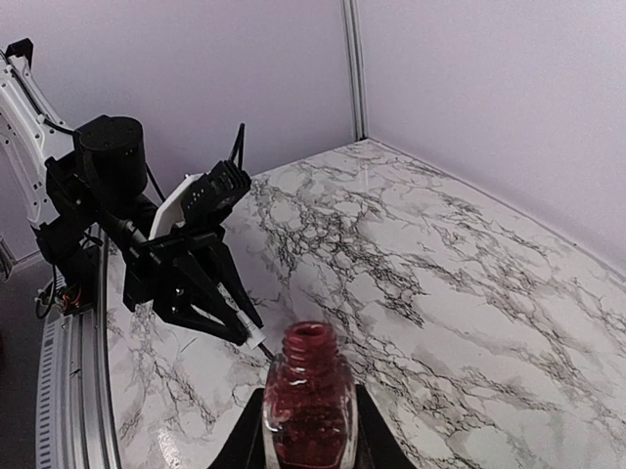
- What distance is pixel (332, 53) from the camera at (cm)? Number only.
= 81.2
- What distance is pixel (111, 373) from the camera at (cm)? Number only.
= 36.9
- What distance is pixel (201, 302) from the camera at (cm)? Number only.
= 25.7
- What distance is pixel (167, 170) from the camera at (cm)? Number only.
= 74.0
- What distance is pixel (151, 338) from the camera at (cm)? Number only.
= 41.6
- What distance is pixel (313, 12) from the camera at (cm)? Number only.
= 73.3
